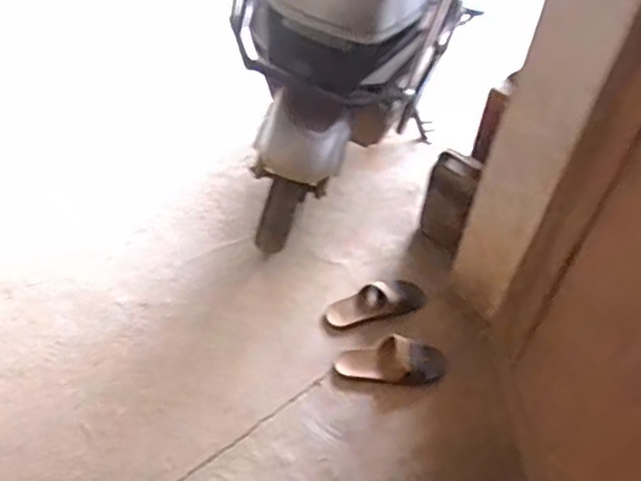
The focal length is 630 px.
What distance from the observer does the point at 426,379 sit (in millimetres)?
1461

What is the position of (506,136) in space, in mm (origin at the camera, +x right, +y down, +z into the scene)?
(371, -207, 1260)

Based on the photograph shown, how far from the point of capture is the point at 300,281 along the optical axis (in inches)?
64.69

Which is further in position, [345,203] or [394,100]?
[345,203]

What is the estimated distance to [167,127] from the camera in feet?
6.222

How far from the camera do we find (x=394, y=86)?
134.5cm

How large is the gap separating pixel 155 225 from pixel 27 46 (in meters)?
0.794

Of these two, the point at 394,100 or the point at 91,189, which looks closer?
the point at 394,100

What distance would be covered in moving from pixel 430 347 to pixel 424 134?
2.359 ft

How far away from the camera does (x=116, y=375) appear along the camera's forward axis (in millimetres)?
1415

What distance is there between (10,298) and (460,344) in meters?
1.102

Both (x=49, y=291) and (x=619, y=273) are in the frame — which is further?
(x=49, y=291)

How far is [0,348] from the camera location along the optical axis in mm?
1431

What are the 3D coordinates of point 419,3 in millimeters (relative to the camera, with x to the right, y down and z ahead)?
(209, -498, 1330)

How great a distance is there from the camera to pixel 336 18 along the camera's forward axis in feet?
4.681

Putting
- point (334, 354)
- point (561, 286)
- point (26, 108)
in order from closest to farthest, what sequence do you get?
point (561, 286) → point (334, 354) → point (26, 108)

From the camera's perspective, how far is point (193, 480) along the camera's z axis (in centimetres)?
129.8

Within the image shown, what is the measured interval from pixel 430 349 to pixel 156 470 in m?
0.667

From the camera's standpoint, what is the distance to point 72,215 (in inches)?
67.29

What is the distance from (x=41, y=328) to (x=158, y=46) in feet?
3.106

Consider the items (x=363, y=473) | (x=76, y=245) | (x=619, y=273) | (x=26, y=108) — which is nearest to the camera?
(x=619, y=273)

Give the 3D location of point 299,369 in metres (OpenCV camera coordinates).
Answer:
(-0.049, 0.298, 1.460)

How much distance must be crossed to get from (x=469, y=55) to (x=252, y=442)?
1.177 m
